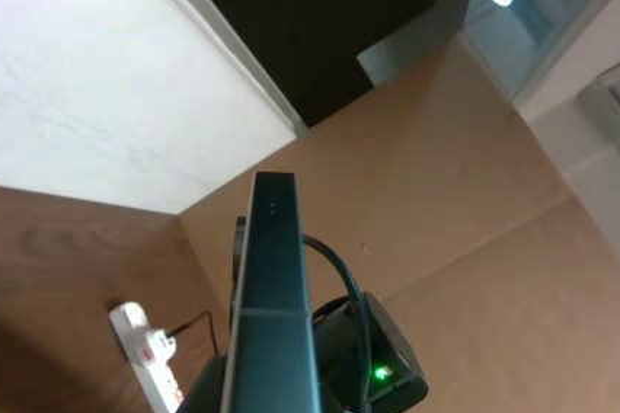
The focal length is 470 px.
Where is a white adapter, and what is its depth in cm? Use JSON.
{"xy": [147, 343], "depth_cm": 68.3}
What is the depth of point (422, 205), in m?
0.975
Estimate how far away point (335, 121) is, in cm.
104.6
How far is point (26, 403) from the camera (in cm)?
50.8
